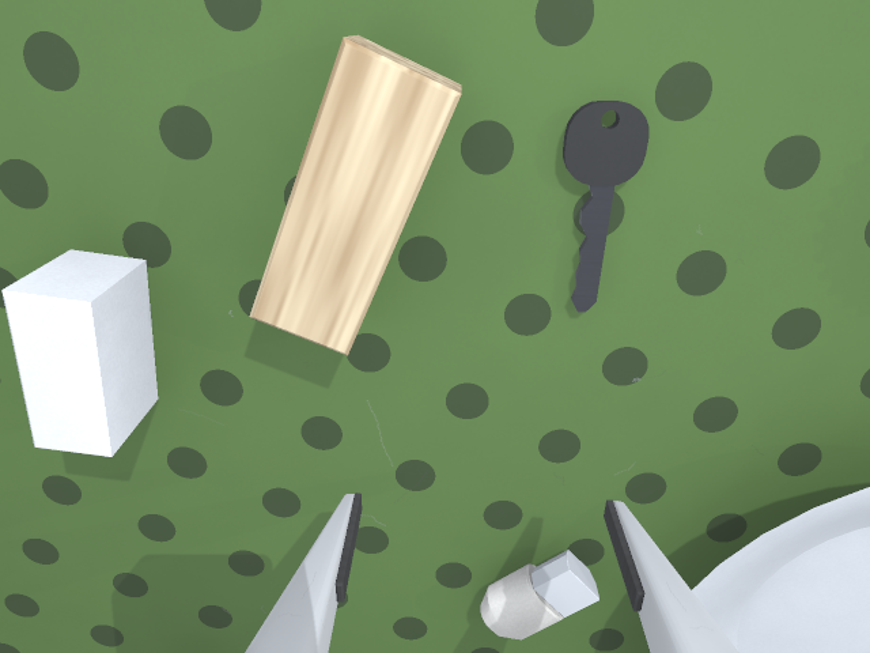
Query: Up or down, in the image from the gripper's camera, to point the fingers at pixel [718, 80]?
a: down
b: up
Result: b
Query: The block at [83, 350]: how do the jaws need to move on all three axes to get there?
a: right 0.091 m / up 0.042 m / forward 0.000 m
b: right 0.091 m / down 0.042 m / forward 0.000 m
c: left 0.091 m / up 0.042 m / forward 0.000 m
d: left 0.091 m / down 0.042 m / forward 0.000 m
Result: c
Query: how far forward along the gripper's pointing direction is the block at [354, 192] relative to the finger tips
Result: 0.007 m
Query: Which one's nearer to the gripper jaws — the key at [601, 170] or the plug at [538, 596]?
a: the plug
b: the key
Result: a
Query: Estimate how far the block at [354, 192] sits to the left or right of the gripper tips.
a: right 0.029 m
b: left 0.029 m
Result: b
Query: hmm, pixel [393, 434]... left of my hand or right?
a: left
b: right
Result: a
